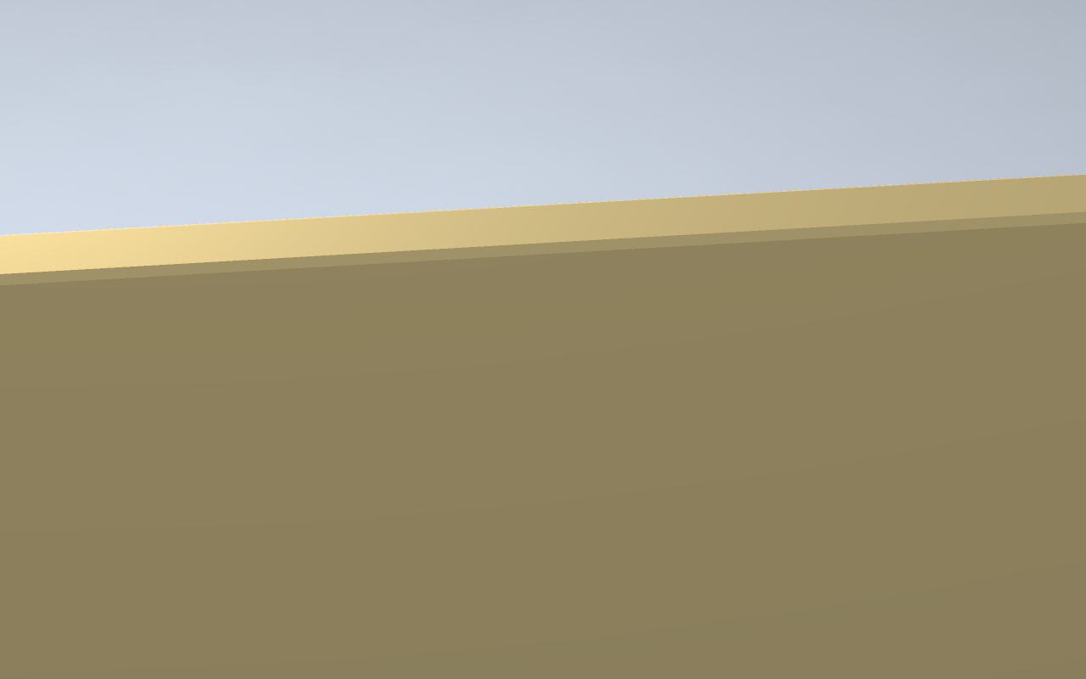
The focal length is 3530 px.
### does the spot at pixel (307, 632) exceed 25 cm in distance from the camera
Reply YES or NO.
YES

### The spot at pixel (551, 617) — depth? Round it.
51 cm

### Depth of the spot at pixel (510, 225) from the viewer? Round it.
44 cm

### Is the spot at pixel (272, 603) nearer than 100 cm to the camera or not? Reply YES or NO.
YES

